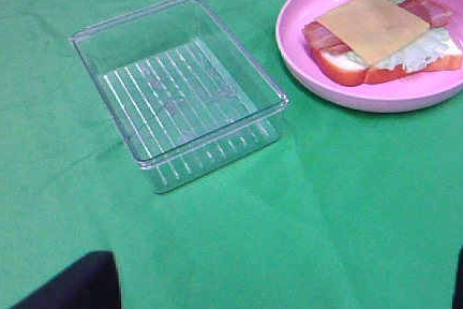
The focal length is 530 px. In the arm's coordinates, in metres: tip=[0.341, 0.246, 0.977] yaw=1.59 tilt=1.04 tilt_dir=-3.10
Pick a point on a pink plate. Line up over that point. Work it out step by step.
Pink plate: at (421, 89)
Spot straight below the gripper: below the image
Error right in the image ≈ 0.127 m
Error up in the image ≈ 0.305 m
Image right, in the arm's axes = (cos(yaw), sin(yaw)) = (cos(1.59), sin(1.59)) = (-0.019, 1.000)
Image up, in the arm's axes = (-sin(yaw), cos(yaw)) = (-1.000, -0.019)
Move = error right × image right + error up × image up = 0.127 × (-0.019, 1.000) + 0.305 × (-1.000, -0.019) = (-0.307, 0.121) m
Goal = tip + move = (0.341, 0.246) + (-0.307, 0.121) = (0.034, 0.367) m
Length of the move = √((-0.307)² + 0.121²) = 0.330 m
Lined up before moving (within 0.02 m)? 0.330 ≥ 0.02, so no
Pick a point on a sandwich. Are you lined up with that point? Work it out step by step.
Sandwich: at (376, 38)
Spot straight below the gripper: below the image
Error right in the image ≈ 0.086 m
Error up in the image ≈ 0.350 m
Image right, in the arm's axes = (cos(yaw), sin(yaw)) = (cos(1.59), sin(1.59)) = (-0.019, 1.000)
Image up, in the arm's axes = (-sin(yaw), cos(yaw)) = (-1.000, -0.019)
Move = error right × image right + error up × image up = 0.086 × (-0.019, 1.000) + 0.350 × (-1.000, -0.019) = (-0.352, 0.079) m
Goal = tip + move = (0.341, 0.246) + (-0.352, 0.079) = (-0.011, 0.325) m
Length of the move = √((-0.352)² + 0.079²) = 0.361 m
Lined up (within 0.02 m)? 0.361 ≥ 0.02, so no
